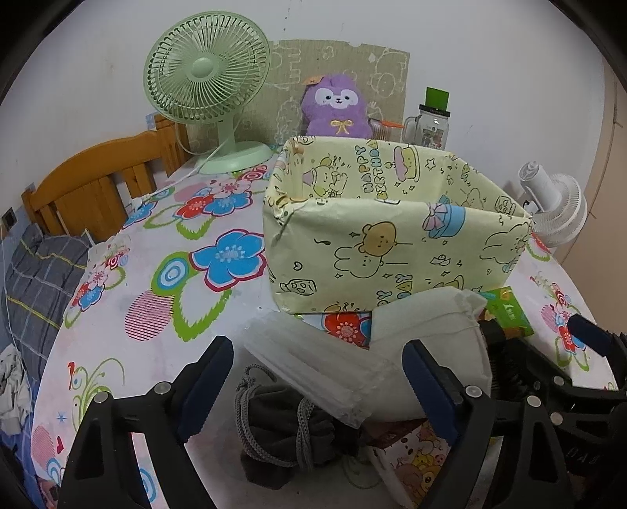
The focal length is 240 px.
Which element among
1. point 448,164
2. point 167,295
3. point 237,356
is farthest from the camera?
point 448,164

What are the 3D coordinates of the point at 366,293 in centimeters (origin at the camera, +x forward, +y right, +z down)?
(16.5, 3.5, 1.3)

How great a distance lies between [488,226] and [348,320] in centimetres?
12.4

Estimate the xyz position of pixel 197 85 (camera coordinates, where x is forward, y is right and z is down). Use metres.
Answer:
(0.251, -0.182, -0.289)

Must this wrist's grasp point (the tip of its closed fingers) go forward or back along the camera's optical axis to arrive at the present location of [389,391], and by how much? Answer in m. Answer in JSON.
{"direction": "back", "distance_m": 0.021}

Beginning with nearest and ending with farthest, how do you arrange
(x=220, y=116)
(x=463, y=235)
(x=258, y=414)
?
1. (x=258, y=414)
2. (x=463, y=235)
3. (x=220, y=116)

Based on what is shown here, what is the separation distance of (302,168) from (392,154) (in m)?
0.101

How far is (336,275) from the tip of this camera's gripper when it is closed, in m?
0.041

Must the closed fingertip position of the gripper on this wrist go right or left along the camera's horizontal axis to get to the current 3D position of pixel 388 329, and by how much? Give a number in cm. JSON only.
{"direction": "right", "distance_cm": 4.7}

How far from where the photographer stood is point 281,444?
93 millimetres

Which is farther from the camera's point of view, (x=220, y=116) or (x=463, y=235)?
(x=220, y=116)

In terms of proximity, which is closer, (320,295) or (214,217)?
(320,295)

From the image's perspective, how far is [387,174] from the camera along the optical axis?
0.812ft

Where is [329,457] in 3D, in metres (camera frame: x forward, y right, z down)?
(0.088, 0.006, 0.085)

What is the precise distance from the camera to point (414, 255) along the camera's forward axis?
0.140 m

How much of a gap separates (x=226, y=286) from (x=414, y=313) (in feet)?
0.519

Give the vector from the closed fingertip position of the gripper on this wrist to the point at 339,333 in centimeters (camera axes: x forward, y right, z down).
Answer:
(4.5, 1.8, 0.9)

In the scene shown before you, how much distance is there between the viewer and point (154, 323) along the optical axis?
0.174 m

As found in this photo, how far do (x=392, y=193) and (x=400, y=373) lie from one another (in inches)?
8.32

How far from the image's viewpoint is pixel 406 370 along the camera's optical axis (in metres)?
0.099

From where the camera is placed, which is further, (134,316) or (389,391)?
(134,316)

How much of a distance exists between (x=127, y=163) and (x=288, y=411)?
0.738 m

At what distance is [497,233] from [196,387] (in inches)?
7.50

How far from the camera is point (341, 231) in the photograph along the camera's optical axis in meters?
0.123

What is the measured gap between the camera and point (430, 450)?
8.9 centimetres

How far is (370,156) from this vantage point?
9.20 inches

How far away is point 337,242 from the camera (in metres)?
0.129
